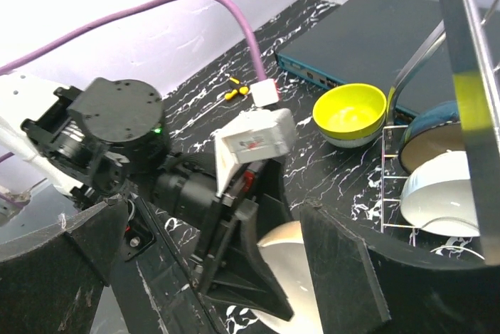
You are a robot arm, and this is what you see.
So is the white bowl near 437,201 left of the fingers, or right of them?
Right.
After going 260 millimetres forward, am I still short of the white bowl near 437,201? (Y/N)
N.
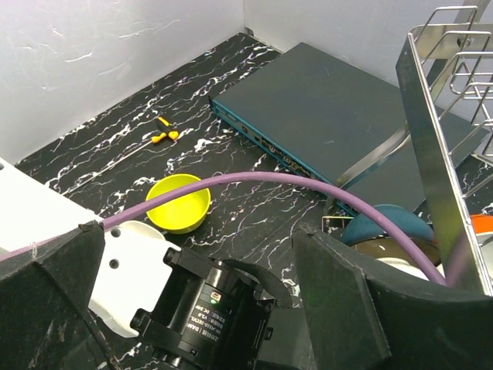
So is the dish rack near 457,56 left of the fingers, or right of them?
Right.
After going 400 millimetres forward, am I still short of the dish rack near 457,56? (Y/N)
N.
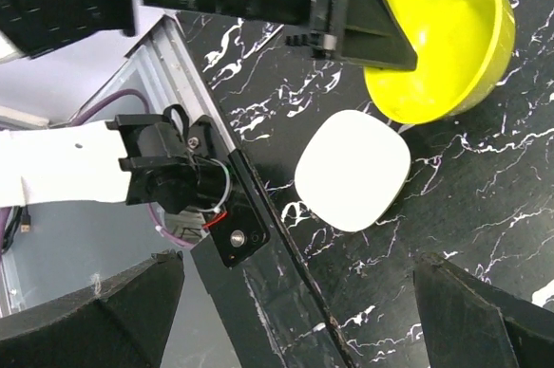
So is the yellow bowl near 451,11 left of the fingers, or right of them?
Right.
